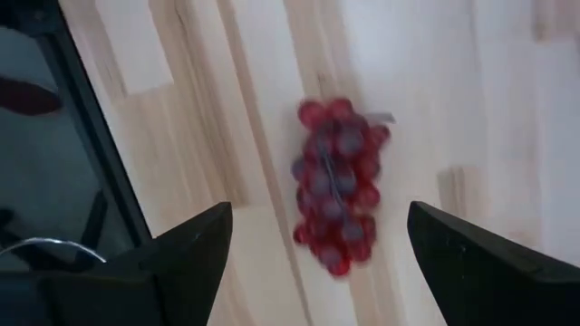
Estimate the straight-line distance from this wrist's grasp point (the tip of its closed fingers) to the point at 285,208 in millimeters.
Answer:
126

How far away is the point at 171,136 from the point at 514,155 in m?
0.277

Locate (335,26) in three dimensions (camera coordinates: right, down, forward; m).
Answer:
(0.031, -0.098, 0.207)

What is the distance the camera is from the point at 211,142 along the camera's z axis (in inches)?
8.47

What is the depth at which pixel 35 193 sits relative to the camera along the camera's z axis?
0.209m

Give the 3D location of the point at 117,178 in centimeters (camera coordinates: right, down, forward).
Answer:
(-12.6, 1.1, 21.2)

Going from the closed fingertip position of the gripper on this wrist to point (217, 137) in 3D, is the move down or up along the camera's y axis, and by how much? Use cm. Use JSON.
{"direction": "up", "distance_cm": 3.8}

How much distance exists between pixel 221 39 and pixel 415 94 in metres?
0.149

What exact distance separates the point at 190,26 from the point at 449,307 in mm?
209

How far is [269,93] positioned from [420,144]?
0.125 m

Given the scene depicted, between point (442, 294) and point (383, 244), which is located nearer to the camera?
point (442, 294)

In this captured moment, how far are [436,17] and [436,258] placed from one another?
19.6 cm

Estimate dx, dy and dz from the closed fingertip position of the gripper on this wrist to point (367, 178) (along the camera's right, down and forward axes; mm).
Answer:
(40, -9, 88)

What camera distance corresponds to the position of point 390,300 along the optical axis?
263 mm

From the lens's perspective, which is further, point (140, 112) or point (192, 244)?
point (140, 112)

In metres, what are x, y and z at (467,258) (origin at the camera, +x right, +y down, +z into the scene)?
(0.045, 0.024, 0.075)

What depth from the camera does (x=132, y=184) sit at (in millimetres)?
215

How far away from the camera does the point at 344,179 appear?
18.7 cm

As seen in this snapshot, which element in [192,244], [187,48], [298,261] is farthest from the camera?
[298,261]

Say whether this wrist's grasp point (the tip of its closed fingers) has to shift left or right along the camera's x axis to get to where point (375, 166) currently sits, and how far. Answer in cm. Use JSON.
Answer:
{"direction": "right", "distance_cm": 4.8}

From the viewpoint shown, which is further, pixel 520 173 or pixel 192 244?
pixel 520 173

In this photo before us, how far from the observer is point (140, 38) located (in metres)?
0.195

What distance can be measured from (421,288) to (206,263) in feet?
0.809

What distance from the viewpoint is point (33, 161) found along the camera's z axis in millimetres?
204

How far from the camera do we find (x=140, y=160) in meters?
0.212

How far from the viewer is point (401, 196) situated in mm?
242

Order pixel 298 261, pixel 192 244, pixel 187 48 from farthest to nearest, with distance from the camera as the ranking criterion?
pixel 298 261 → pixel 187 48 → pixel 192 244
